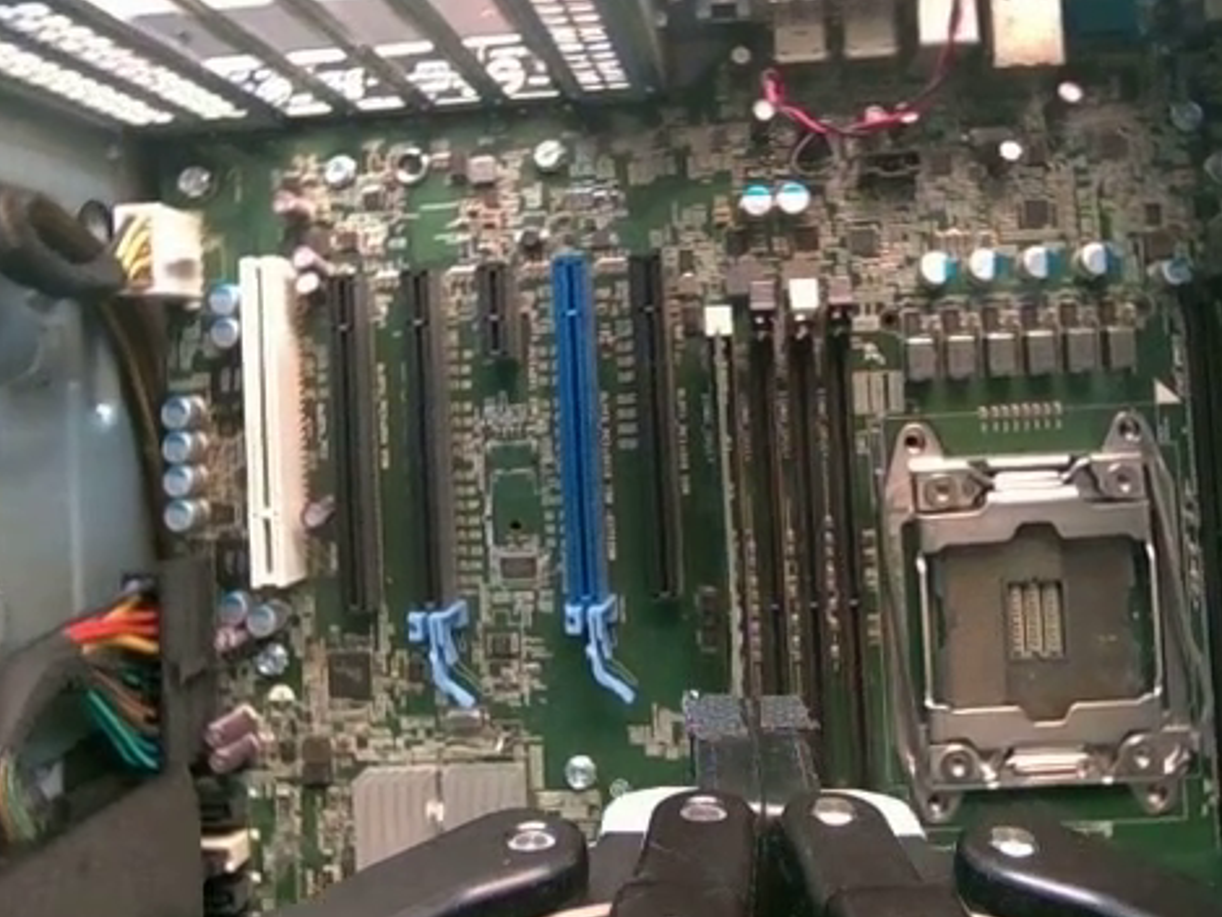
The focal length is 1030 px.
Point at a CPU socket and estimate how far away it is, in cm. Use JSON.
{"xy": [1033, 605], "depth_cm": 26.7}
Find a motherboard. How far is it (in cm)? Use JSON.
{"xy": [592, 423], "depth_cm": 26.9}
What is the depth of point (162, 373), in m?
0.28
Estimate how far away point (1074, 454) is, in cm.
26.9
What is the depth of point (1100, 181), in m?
0.27
